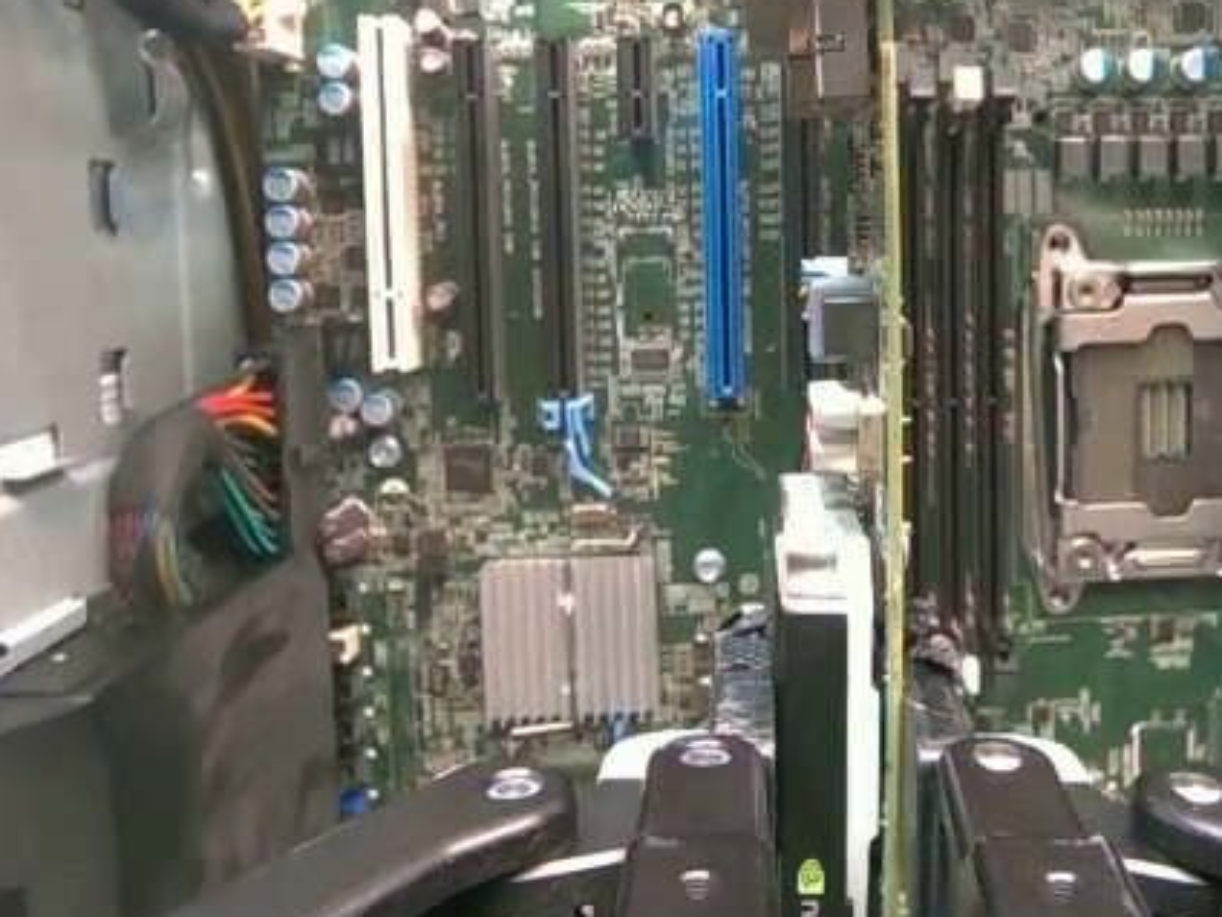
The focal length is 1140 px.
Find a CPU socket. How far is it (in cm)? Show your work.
Pixel: (1160, 364)
Endpoints: (1161, 263), (1161, 578)
Apparent size = 578 - 263 = 315 px
True size ≈ 8.3 cm
Distance = focal length · true size / apparent size = 1140 · 8.3 / 315 = 30.0 cm
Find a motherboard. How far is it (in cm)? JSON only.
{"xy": [1197, 87], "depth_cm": 29.5}
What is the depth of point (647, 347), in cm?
29.3
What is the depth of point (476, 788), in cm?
9.8
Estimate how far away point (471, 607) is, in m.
0.29
